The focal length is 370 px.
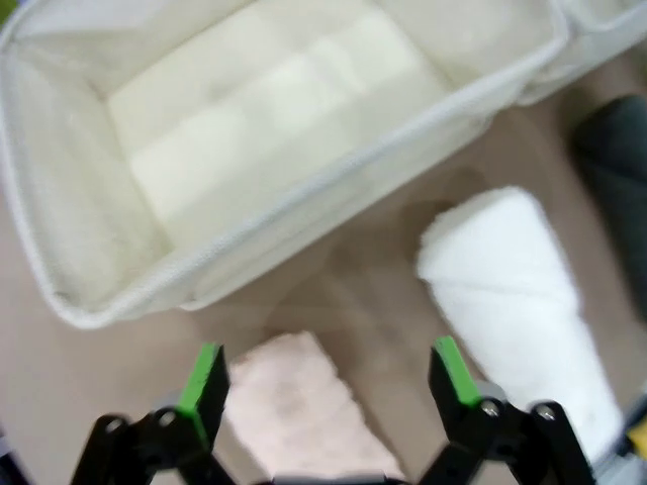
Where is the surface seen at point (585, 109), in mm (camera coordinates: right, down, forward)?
(247, -130, 265)

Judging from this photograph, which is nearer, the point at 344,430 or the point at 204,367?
the point at 204,367

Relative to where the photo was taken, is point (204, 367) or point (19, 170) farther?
point (19, 170)

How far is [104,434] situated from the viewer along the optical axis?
0.078 m

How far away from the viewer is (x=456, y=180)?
0.870ft

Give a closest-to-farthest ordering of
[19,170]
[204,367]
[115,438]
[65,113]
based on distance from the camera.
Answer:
[115,438] → [204,367] → [19,170] → [65,113]

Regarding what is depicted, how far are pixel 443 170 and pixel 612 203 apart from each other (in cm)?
14.7

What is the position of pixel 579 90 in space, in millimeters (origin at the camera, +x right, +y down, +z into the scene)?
(245, -150, 265)

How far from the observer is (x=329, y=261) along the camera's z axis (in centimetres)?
26.5

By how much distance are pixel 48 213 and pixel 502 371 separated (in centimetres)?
27.4

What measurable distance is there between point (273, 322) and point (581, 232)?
0.267m

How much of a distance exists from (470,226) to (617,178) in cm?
15.0

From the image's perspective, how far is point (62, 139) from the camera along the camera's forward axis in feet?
0.604

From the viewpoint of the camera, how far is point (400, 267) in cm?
26.3

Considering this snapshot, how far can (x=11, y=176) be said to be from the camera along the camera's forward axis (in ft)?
0.449

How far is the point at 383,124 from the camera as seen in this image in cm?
26.3

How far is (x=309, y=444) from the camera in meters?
0.195

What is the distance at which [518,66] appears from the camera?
0.135 meters

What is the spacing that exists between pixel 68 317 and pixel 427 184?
0.801 feet

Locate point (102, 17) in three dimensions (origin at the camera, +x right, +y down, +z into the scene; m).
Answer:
(-0.153, -0.160, 0.186)

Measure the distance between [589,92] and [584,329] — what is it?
0.233 m

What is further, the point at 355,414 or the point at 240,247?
the point at 355,414

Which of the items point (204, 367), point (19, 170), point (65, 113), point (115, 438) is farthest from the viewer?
point (65, 113)
